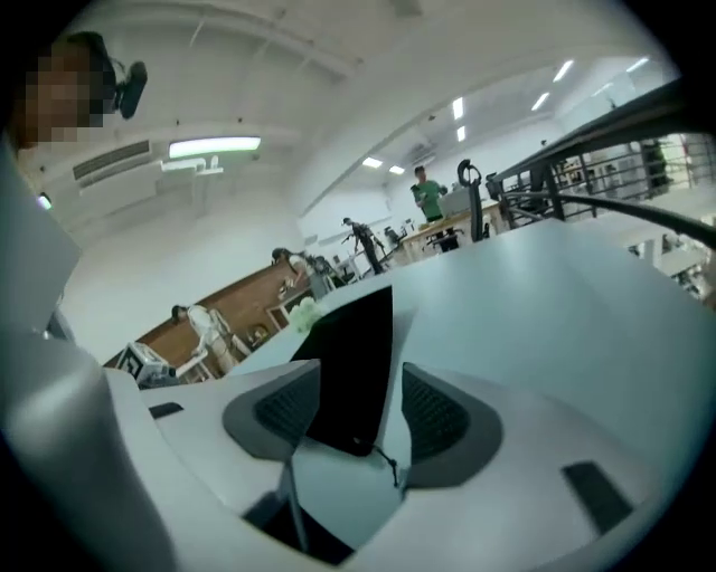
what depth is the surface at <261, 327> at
2.62 m
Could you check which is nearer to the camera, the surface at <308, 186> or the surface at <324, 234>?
The surface at <308, 186>
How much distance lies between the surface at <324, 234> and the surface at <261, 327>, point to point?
2.59 m
